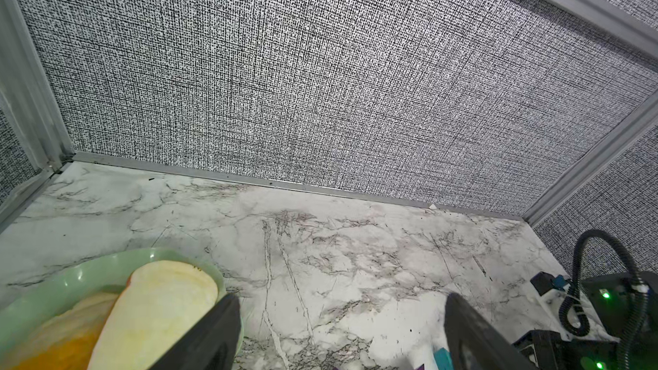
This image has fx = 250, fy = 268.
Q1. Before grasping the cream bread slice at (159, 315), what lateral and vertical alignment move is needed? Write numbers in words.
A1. One hundred seventy-three millimetres to the left, then one hundred forty-four millimetres down

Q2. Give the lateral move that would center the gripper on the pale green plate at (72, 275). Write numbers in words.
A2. Two hundred eighty-nine millimetres to the left

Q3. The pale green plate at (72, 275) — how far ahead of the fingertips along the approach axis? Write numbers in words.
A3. One hundred twenty-seven millimetres

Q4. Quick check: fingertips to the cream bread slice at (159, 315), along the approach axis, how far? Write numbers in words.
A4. Ninety-one millimetres

